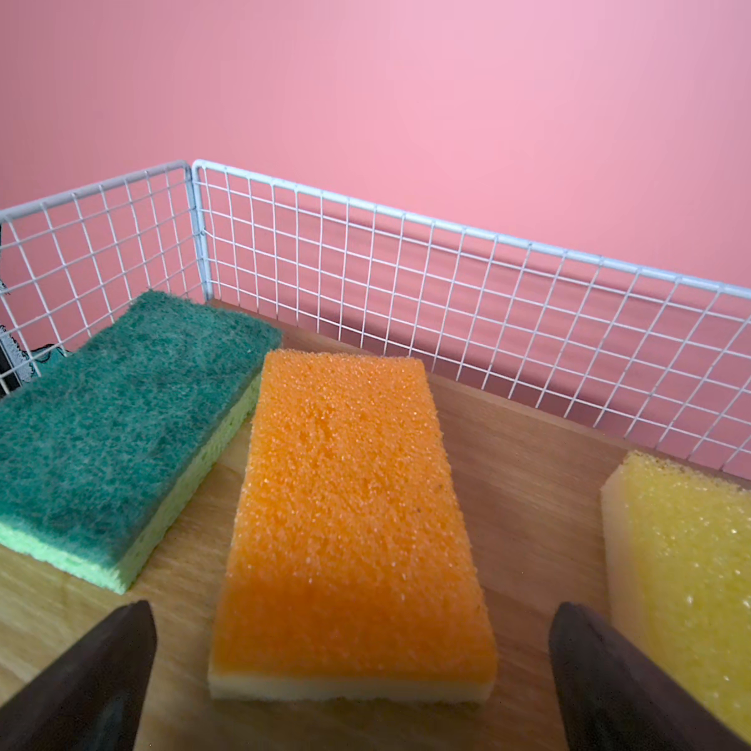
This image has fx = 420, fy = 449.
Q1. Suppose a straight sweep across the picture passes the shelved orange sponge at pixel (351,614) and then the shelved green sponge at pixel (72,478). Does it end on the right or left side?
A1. left

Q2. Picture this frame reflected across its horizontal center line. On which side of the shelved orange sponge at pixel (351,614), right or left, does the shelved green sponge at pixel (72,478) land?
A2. left

